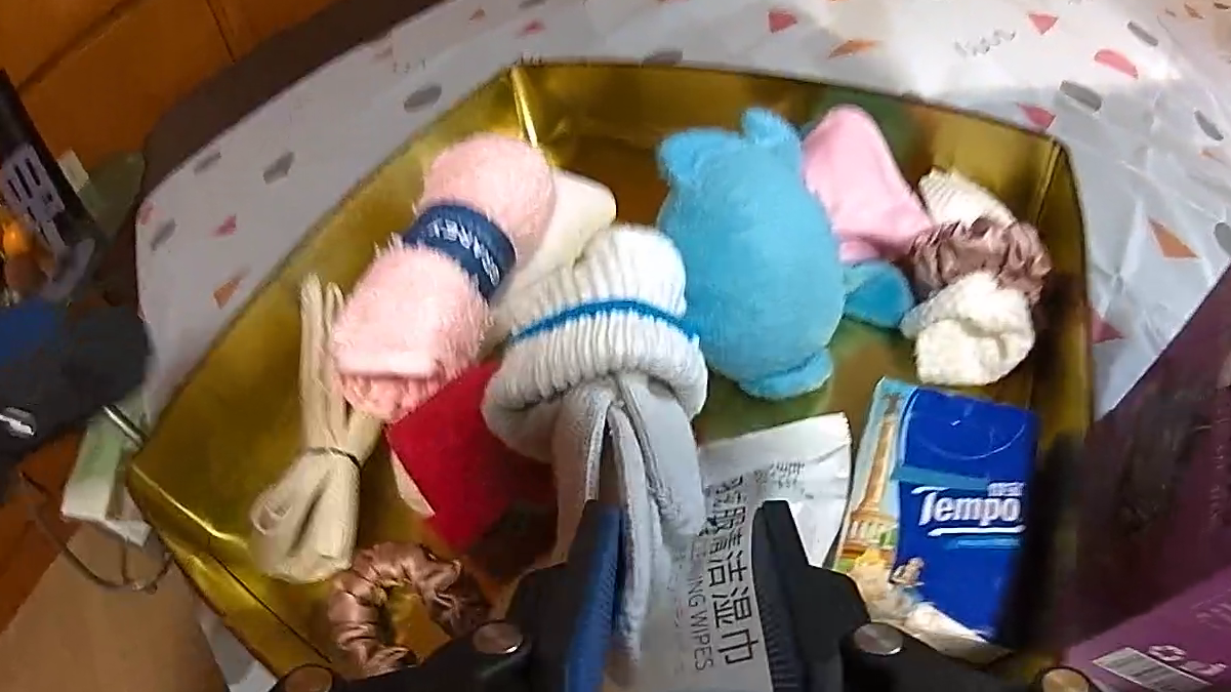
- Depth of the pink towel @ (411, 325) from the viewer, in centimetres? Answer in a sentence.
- From the viewpoint of this photo, the pink towel @ (411, 325) is 17.8 centimetres away.
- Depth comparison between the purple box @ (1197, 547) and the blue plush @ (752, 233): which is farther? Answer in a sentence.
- Measured from the camera, the farther of the purple box @ (1197, 547) and the blue plush @ (752, 233) is the blue plush.
